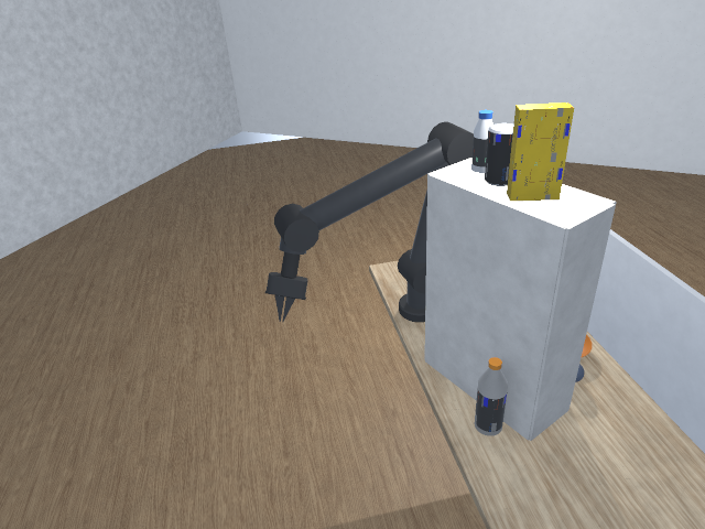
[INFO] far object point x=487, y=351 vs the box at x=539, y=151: point x=487, y=351
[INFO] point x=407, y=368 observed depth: 2.52 metres
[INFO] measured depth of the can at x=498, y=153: 1.10 metres
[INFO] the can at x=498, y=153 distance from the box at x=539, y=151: 0.10 metres
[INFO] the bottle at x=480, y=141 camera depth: 1.17 metres
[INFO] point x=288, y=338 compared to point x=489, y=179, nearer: point x=489, y=179
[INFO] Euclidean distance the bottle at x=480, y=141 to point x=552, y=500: 0.81 metres
